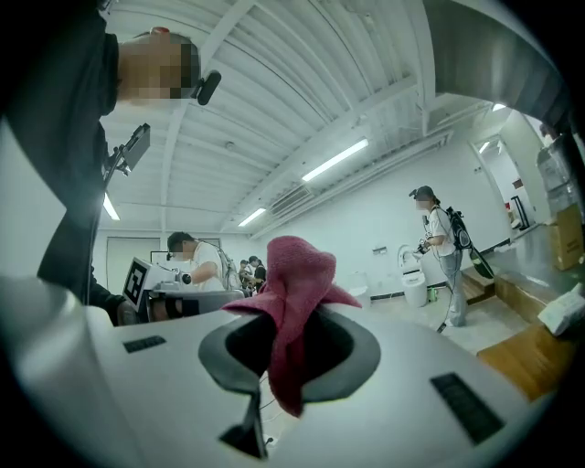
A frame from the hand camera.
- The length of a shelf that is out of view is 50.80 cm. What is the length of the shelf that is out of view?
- 50.80 cm
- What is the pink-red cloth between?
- The dark jaws of the gripper
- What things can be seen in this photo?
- A cloth, gripper jaws, people, ceiling lights, a backpack, a cardboard box and a toilet
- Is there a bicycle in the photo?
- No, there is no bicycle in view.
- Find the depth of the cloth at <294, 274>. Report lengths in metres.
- about 0.09 meters
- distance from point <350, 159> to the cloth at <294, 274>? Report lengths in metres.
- about 3.21 meters
